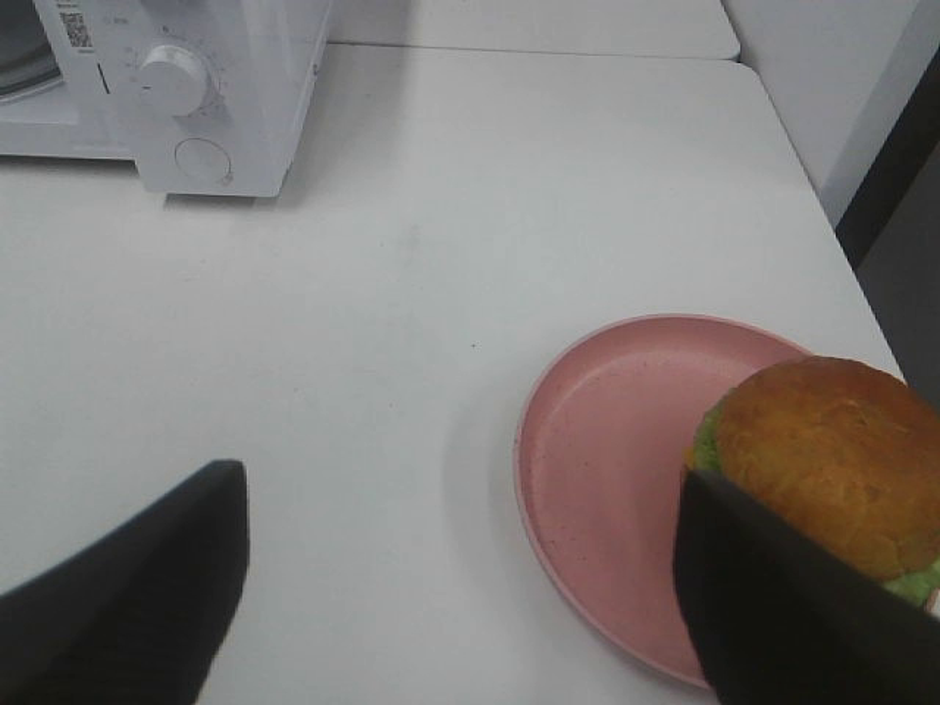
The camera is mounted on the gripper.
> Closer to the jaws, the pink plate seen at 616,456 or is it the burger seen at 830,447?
The burger.
